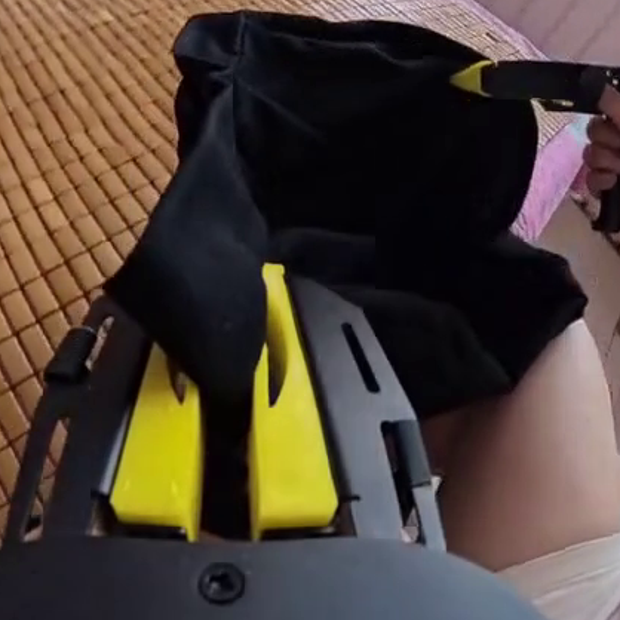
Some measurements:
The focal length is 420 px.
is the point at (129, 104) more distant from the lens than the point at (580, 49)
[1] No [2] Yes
1
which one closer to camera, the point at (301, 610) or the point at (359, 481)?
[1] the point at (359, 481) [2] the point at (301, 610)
2
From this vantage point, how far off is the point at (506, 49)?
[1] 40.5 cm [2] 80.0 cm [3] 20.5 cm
2
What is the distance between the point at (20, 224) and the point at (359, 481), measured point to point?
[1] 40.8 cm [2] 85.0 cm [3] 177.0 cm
1
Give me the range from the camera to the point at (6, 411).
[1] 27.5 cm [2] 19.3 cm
1
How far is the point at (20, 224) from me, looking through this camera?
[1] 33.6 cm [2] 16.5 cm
1
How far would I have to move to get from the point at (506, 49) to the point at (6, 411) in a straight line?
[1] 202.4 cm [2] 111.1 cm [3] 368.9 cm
2
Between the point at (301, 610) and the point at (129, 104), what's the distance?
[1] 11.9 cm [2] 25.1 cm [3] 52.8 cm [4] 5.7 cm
3
